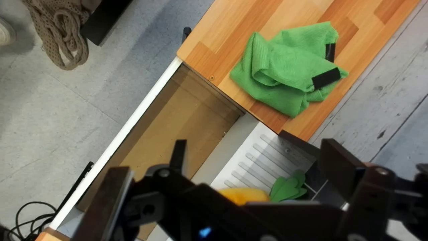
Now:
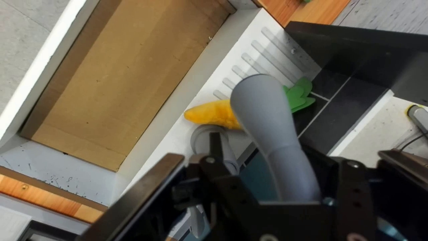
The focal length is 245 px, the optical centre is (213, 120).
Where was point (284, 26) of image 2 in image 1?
[278, 133]
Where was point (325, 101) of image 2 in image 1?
[314, 193]
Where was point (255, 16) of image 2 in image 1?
[254, 127]
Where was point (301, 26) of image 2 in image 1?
[288, 137]
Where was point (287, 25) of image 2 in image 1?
[279, 132]
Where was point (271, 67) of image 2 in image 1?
[270, 163]
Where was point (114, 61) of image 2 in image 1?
[151, 152]
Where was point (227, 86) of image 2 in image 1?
[235, 177]
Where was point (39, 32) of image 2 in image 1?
[94, 113]
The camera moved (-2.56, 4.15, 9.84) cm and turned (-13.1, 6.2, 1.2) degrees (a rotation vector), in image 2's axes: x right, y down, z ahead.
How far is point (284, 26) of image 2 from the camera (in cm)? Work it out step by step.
Same point in image 1: (278, 133)
Lens distortion: small
With the camera's turn undone = (278, 133) rotated by (13.1, -6.2, -1.2) degrees = (251, 76)
Shift in y = 76 - 26 = 50 px
Pixels from centre = 76 - 120 = -44 px
Depth = (focal length * move down - pixels from centre * move ahead) / shift = (245 * 4.15 - (-44) * 9.84) / 50 = (1016.75 - (-432.96)) / 50 = 1449.71 / 50 = 29.0 cm
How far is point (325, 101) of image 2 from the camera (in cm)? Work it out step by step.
Same point in image 1: (314, 193)
Lens distortion: small
With the camera's turn undone = (314, 193) rotated by (13.1, -6.2, -1.2) degrees = (282, 132)
Shift in x = 282 - 325 = -43 px
Pixels from centre = 282 - 213 = 69 px
Depth = (focal length * move right - pixels from centre * move ahead) / shift = (245 * (-2.56) - 69 * 9.84) / (-43) = (-627.2 - 678.96) / (-43) = -1306.16 / (-43) = 30.4 cm
